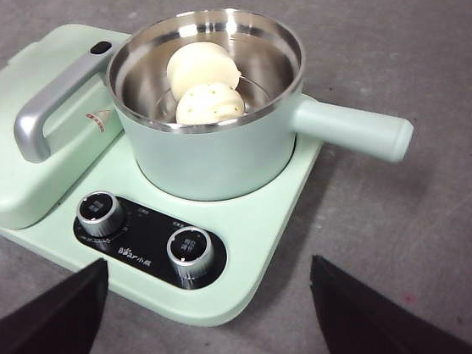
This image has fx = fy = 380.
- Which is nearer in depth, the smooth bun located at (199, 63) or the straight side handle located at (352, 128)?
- That would be the straight side handle.
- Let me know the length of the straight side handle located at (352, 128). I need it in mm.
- close to 79 mm
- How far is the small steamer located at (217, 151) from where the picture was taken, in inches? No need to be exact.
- That's 11 in.
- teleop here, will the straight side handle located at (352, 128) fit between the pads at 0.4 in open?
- no
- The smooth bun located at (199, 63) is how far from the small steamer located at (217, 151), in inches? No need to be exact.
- Approximately 4 in.
